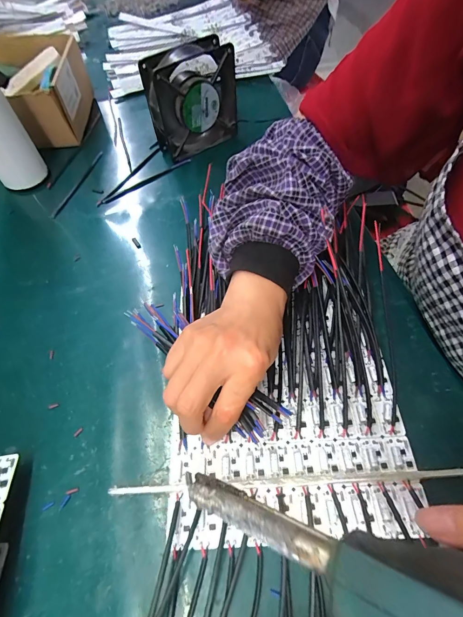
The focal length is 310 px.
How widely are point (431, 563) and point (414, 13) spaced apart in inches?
12.56

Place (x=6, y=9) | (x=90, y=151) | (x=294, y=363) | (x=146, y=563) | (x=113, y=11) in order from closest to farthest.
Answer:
(x=146, y=563)
(x=294, y=363)
(x=90, y=151)
(x=6, y=9)
(x=113, y=11)

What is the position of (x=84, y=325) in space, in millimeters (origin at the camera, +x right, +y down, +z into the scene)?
(-155, 19, 336)

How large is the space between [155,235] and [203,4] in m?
0.627

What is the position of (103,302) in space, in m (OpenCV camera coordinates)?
(-0.142, -0.006, 0.353)

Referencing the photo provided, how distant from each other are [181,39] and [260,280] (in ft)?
2.284

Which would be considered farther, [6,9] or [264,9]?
[264,9]

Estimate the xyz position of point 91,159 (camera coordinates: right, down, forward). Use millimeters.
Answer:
(-210, -224, 487)

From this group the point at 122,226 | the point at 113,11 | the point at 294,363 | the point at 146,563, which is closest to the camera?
the point at 146,563

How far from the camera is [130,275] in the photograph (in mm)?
368

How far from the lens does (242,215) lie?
29.5 cm

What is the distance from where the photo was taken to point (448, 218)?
203 millimetres

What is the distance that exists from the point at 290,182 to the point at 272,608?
318 mm

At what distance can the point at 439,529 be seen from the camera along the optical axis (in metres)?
0.148

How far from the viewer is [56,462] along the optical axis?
26.4cm

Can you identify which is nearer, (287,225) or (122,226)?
(287,225)

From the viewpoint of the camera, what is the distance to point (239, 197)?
0.295 m

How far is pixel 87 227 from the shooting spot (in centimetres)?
41.9

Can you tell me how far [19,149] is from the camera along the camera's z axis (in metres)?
0.435

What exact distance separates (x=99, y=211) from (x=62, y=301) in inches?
5.67

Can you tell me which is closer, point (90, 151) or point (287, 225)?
point (287, 225)

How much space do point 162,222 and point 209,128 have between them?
171mm

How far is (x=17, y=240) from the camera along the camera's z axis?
401mm
